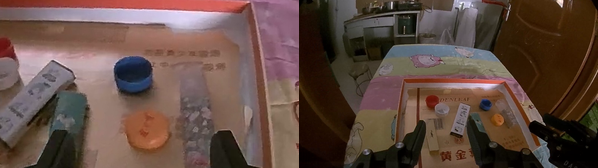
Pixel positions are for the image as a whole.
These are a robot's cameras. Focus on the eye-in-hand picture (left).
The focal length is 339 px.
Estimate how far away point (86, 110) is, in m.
0.25
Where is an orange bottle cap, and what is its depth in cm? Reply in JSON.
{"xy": [147, 130], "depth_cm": 22.0}
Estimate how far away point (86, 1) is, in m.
0.31
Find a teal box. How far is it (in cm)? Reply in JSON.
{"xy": [69, 113], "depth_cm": 23.2}
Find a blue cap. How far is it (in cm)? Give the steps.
Position in the image: (133, 74)
Endpoints: (114, 75), (152, 75)
Size in the image = 152 - 114 = 38 px
Physical size ≈ 3.0 cm
Distance from the camera = focal length · physical size / size in the image = 339 · 3.0 / 38 = 26.8 cm
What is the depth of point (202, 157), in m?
0.20
